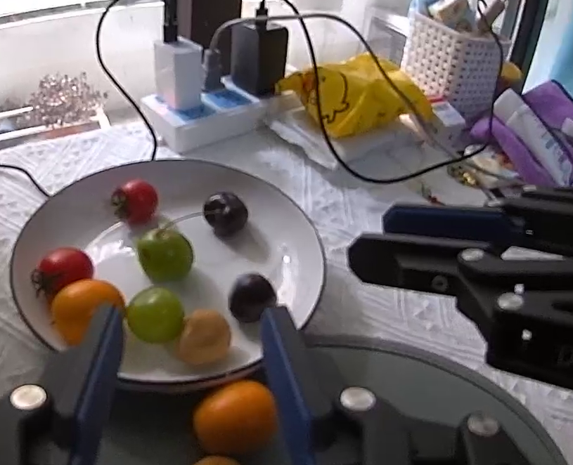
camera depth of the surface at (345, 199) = 0.340 m
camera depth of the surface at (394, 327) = 0.255 m
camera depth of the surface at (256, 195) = 0.290 m
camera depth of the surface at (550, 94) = 0.462 m
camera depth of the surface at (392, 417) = 0.079 m
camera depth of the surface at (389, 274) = 0.150 m
